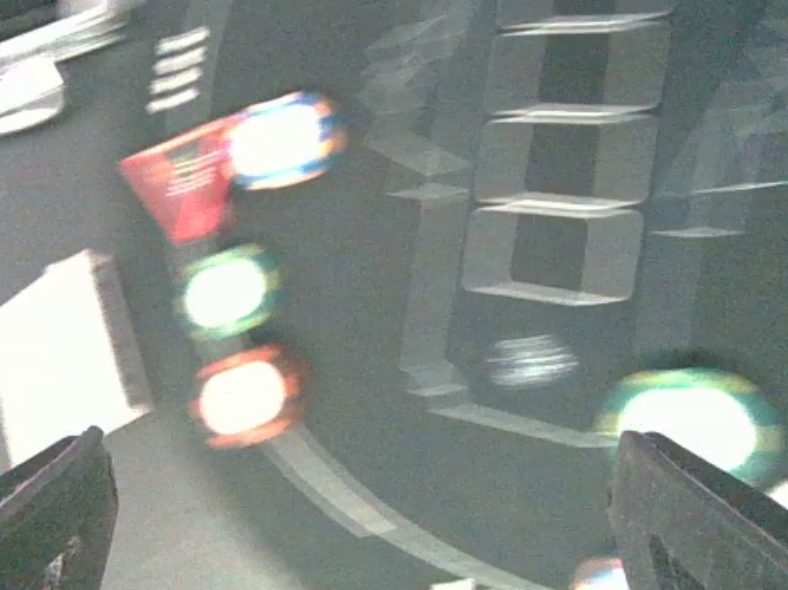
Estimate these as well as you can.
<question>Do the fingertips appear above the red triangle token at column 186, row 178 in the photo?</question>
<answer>no</answer>
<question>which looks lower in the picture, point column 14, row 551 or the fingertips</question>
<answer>point column 14, row 551</answer>
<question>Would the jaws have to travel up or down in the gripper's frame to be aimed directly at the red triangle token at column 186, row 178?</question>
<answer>down</answer>
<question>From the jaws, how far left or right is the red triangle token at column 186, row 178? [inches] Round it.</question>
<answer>3 inches left</answer>
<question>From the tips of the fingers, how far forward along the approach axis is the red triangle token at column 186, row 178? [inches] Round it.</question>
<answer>9 inches</answer>
